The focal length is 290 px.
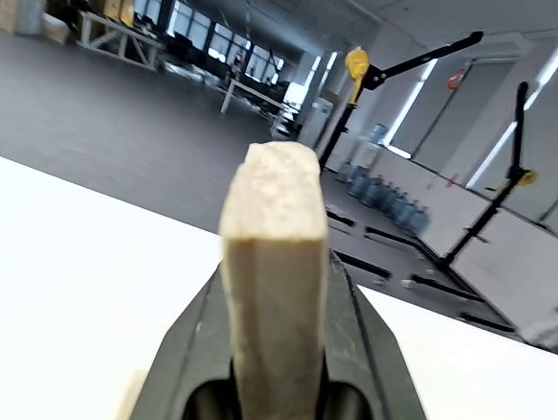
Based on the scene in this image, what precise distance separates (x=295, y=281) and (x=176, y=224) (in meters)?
0.402

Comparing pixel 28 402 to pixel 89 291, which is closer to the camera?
pixel 28 402

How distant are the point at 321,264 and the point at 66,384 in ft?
0.775

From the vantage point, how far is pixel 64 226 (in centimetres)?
32.6

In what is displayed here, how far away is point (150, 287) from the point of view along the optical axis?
0.993 feet

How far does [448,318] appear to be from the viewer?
54.0 centimetres

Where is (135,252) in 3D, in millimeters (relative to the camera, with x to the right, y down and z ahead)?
(-165, 49, 338)

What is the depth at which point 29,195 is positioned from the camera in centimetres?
34.5

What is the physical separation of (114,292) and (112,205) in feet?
0.521

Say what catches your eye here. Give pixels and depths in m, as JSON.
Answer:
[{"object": "wooden leg", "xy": [274, 260], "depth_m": 0.048}]

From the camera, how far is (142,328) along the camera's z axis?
0.844 feet

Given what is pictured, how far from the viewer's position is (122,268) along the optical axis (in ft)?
1.010

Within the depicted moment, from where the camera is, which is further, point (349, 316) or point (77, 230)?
point (77, 230)

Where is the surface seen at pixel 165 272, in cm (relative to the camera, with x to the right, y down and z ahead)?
(-12.9, 7.1, 33.0)

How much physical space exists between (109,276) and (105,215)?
11.1 cm

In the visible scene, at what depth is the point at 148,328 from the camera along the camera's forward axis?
0.260 meters

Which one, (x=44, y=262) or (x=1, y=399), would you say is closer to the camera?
(x=1, y=399)

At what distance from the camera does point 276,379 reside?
55 millimetres
